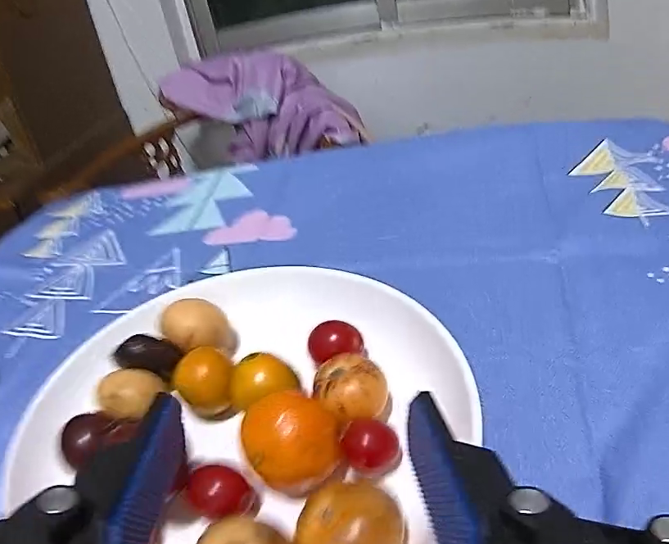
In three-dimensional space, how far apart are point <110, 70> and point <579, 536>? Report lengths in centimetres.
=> 155.1 cm
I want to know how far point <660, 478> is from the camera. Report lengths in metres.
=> 0.194 m
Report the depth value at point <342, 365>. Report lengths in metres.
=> 0.248 m
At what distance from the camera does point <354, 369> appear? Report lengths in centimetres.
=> 24.3 cm
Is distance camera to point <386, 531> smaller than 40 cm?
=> yes
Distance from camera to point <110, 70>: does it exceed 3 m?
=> no
